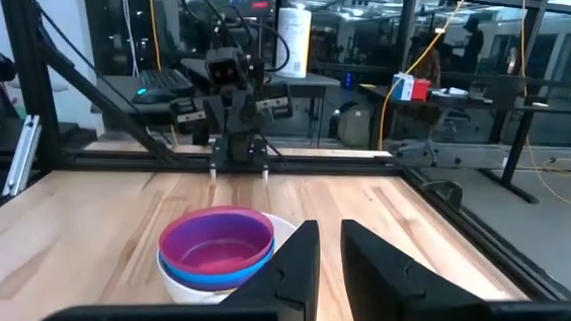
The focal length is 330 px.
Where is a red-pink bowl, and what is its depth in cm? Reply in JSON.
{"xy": [200, 249], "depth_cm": 38.3}
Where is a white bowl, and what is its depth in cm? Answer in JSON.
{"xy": [185, 296], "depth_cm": 29.1}
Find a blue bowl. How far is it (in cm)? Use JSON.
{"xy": [219, 282], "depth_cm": 29.3}
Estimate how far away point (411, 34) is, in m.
3.44
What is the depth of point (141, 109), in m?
0.86
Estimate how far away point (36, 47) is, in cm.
54.3
